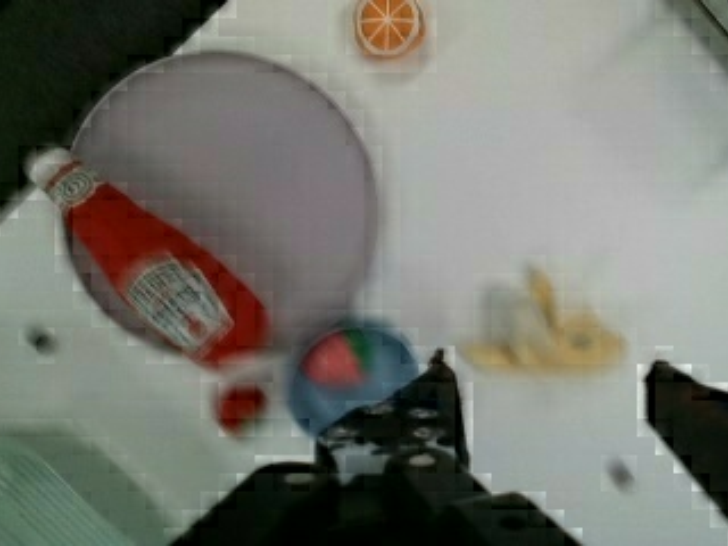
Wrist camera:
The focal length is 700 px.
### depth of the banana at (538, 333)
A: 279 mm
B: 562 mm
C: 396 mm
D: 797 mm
B: 562 mm

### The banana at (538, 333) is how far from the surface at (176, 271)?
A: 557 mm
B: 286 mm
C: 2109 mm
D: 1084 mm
B: 286 mm

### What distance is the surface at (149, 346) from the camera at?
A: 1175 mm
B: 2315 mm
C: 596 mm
C: 596 mm

